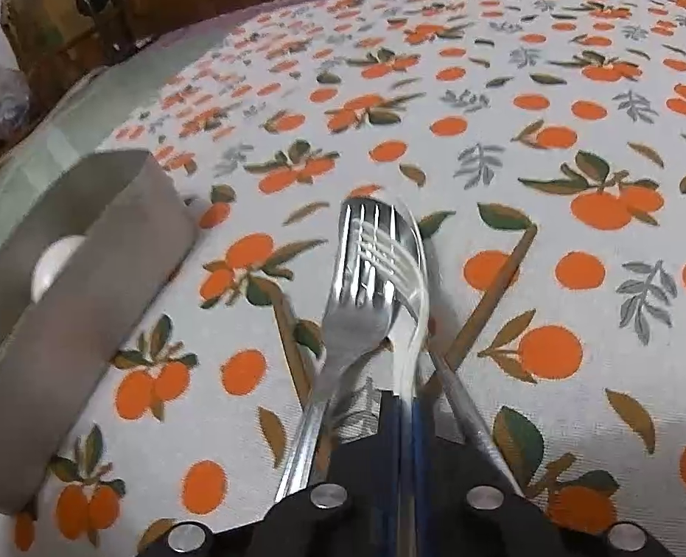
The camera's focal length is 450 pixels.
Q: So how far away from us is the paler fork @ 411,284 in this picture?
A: 16.2cm
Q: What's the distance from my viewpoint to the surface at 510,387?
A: 13.6cm
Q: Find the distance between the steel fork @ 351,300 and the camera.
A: 17.1cm
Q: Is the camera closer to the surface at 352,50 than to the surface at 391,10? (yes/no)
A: Yes
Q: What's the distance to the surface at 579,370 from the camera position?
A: 13.1cm
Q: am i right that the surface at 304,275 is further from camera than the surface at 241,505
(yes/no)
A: Yes
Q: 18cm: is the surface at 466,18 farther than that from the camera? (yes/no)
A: Yes
